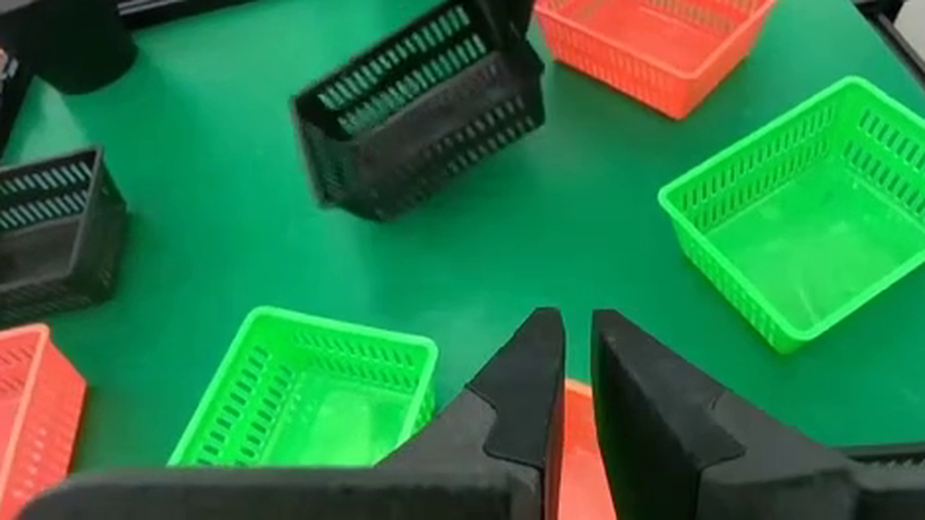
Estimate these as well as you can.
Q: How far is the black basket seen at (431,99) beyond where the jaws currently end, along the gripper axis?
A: Around 33.6 centimeters
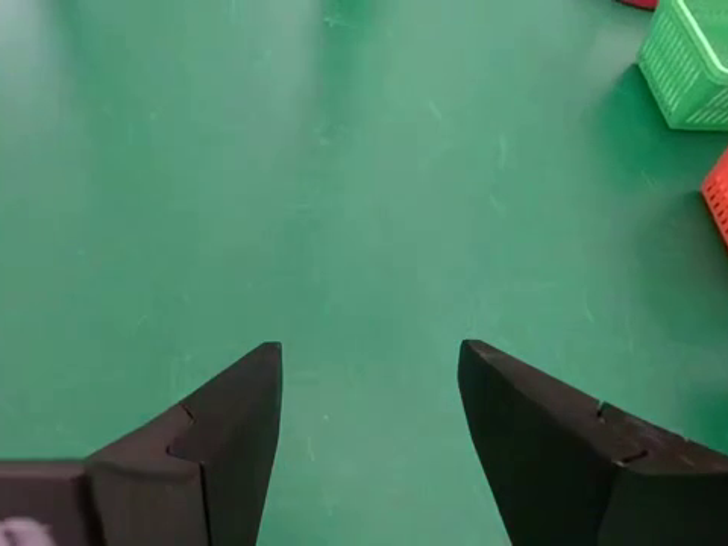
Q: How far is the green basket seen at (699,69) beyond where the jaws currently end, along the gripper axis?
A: Around 27.7 centimeters
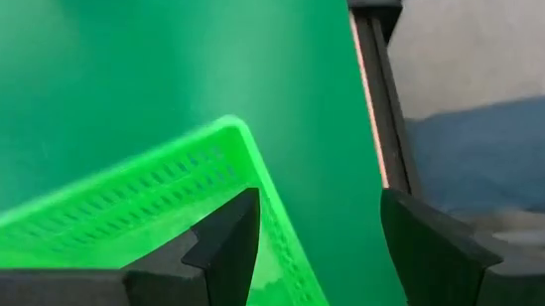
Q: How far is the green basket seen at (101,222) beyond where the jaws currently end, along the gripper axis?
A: Around 6.0 centimeters
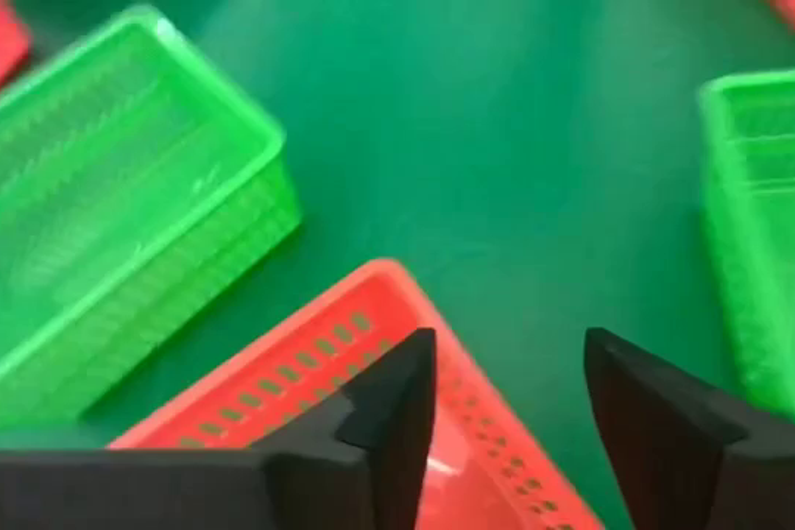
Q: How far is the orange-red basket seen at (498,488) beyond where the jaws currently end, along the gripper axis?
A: Around 3.9 centimeters
